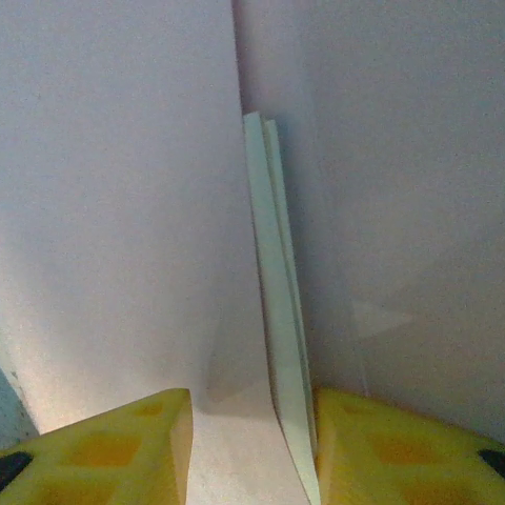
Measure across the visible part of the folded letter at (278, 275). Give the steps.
Actual span ≈ 7.9 cm
Opposite edges: (262, 118), (301, 482)
Span in pixels = √((301 − 262)² + (482 − 118)²) = 366 px
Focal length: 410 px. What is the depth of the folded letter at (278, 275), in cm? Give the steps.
Depth = focal length × actual span ÷ span in pixels = 410 × 7.9 ÷ 366 = 8.8 cm
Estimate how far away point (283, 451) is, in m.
0.100
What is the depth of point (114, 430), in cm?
7.1
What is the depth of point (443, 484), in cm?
5.8
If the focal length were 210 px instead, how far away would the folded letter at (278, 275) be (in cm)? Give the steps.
Depth = focal length × actual span ÷ span in pixels = 210 × 7.9 ÷ 366 = 4.5 cm
